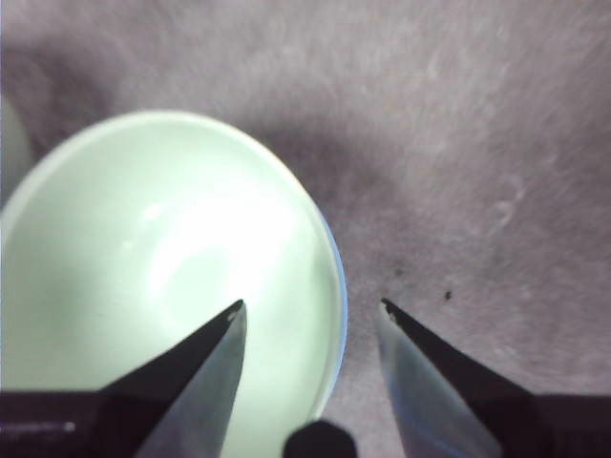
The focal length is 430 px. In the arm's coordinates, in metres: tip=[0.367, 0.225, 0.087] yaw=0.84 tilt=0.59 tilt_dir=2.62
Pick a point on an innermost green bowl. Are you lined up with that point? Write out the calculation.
Innermost green bowl: pixel (159, 218)
Where the gripper would land: (323, 312)
Gap right in the image ~ -0.082 m
Gap up in the image ~ 0.043 m
Image right, in the arm's axes = (cos(yaw), sin(yaw)) = (cos(0.84), sin(0.84)) = (0.667, 0.745)
Image up, in the arm's axes = (-sin(yaw), cos(yaw)) = (-0.745, 0.667)
Move = gap right * image right + gap up * image up = -0.082 * (0.667, 0.745) + 0.043 * (-0.745, 0.667) = (-0.087, -0.032) m
Target = tip + move = (0.367, 0.225) + (-0.087, -0.032) = (0.280, 0.193) m
Length of the move = sqrt((-0.087)**2 + (-0.032)**2) = 0.093 m
Lined up (within 0.02 m)? 0.093 >= 0.02, so no
